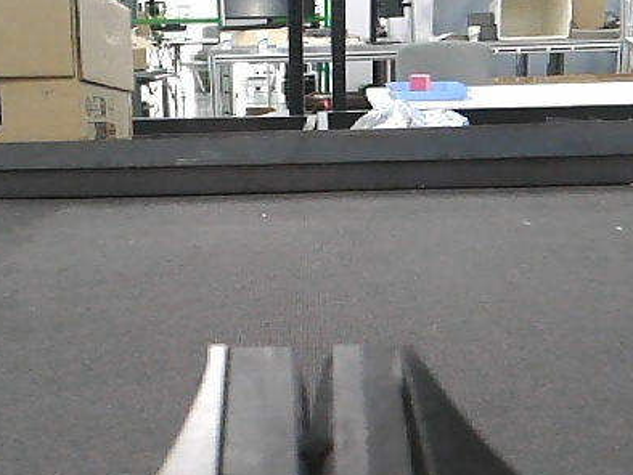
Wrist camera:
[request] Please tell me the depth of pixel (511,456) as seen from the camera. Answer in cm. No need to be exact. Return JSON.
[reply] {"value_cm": 44}
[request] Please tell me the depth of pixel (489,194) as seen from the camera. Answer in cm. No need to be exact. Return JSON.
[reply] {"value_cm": 101}
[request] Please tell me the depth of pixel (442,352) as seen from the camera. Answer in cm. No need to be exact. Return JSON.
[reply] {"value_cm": 57}
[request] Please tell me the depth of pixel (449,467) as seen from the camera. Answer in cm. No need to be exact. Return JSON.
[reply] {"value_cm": 9}
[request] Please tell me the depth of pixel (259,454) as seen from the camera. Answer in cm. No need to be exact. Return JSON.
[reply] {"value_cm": 9}
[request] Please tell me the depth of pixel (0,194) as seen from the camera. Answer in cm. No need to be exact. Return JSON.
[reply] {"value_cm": 108}
